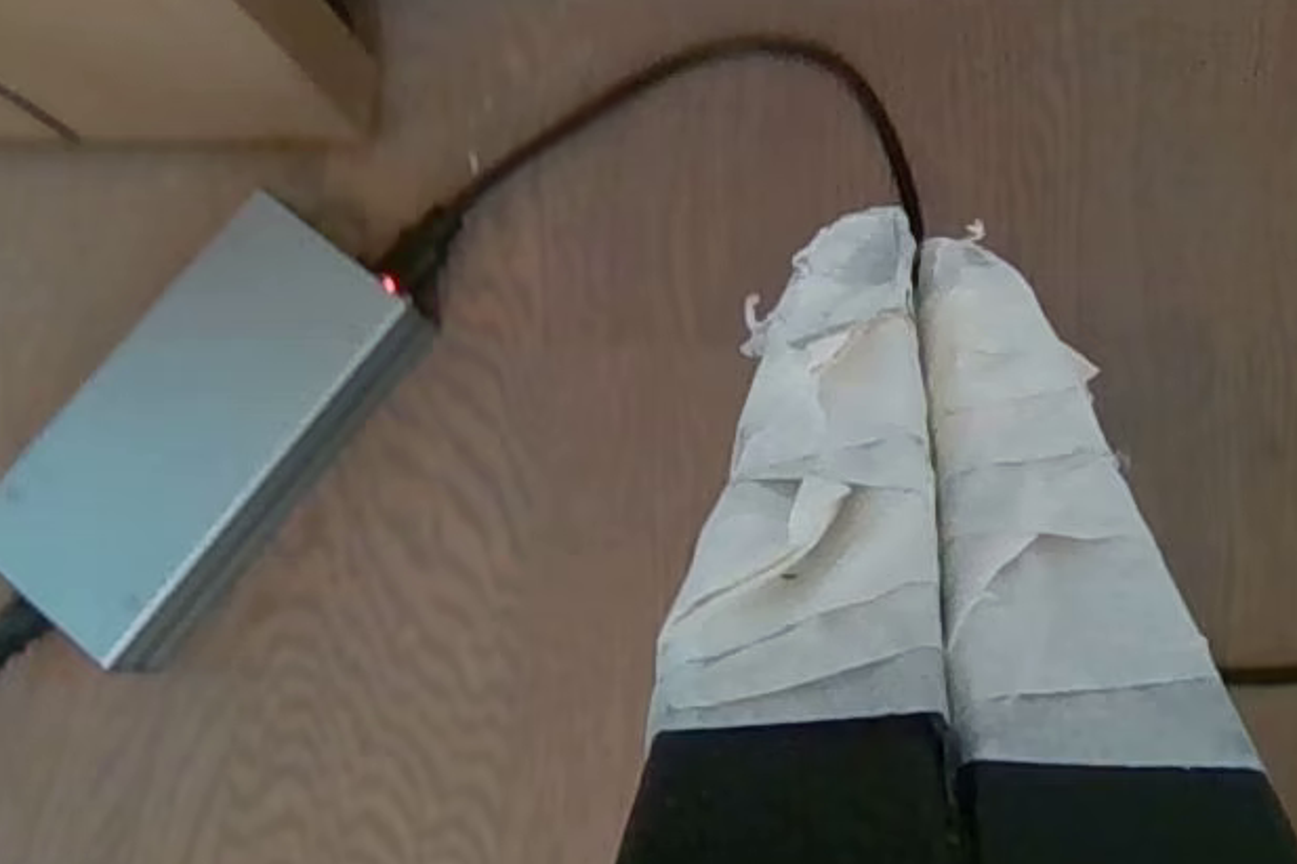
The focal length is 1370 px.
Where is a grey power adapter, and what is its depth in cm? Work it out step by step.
Pixel: (129, 516)
Edges: (43, 612), (353, 261)
Span in pixels = √((353 − 43)² + (612 − 261)²) = 468 px
Real span ≈ 20.5 cm
Distance = focal length × real span / span in pixels = 1370 × 20.5 / 468 = 60.0 cm
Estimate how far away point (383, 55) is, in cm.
71.0
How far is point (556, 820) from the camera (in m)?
0.61
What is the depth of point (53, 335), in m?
0.69
